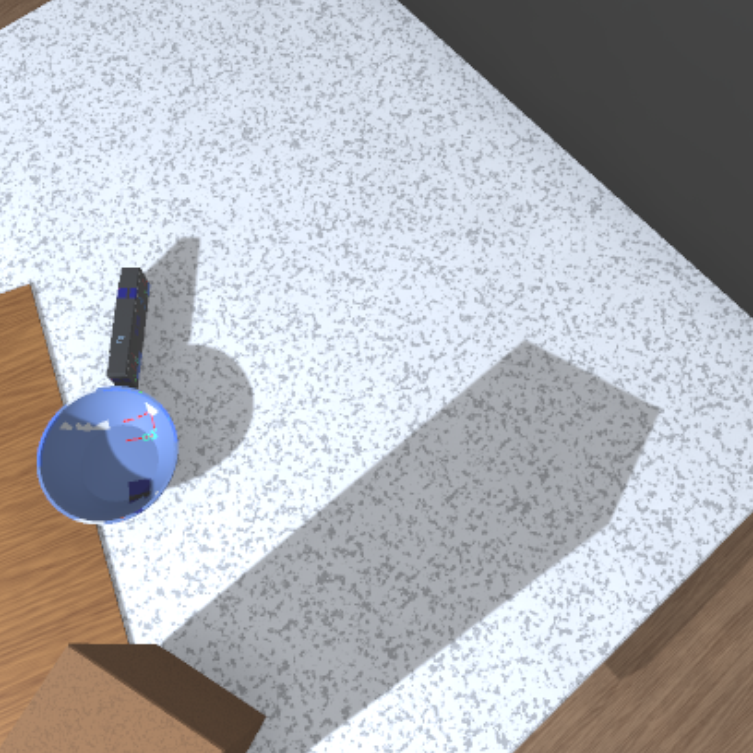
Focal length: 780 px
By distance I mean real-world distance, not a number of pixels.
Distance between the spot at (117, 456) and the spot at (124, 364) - 5.8 centimetres
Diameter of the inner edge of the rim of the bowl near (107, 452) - 7.9 centimetres
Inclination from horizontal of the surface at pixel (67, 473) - 50 deg
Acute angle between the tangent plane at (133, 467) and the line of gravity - 90 deg
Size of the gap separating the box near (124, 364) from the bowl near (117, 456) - 0.9 centimetres
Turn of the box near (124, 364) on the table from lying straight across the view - 90 deg
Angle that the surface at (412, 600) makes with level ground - 0 deg
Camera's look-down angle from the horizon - 71 deg
